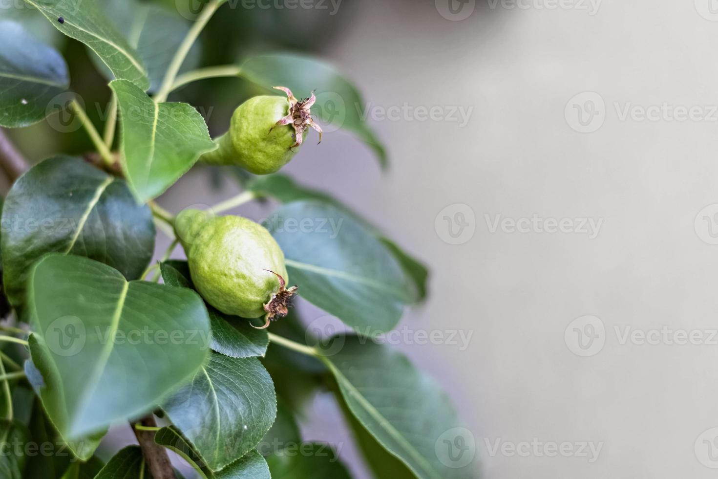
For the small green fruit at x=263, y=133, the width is 2.3 cm.
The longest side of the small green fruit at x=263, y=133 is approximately 3.9 cm.
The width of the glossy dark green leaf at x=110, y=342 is 4.4 cm.
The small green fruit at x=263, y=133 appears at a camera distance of 22.5 cm.
